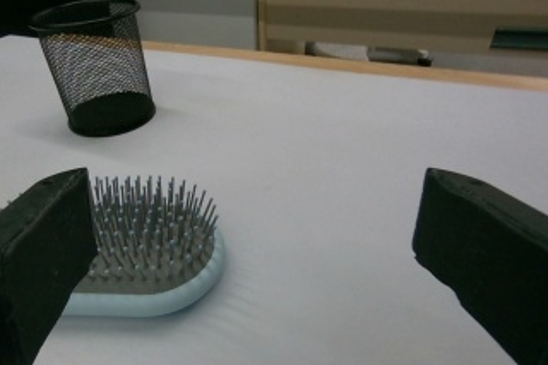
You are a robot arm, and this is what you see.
Question: closer to camera: the cup seen at 91,67 or the brush seen at 151,247?
Answer: brush

Question: How wide does the hand have to open to take the cup seen at 91,67 in cm? Number only.
Answer: 7.7

Question: What length does the cup seen at 91,67 have in cm? Number only.
Answer: 12.8

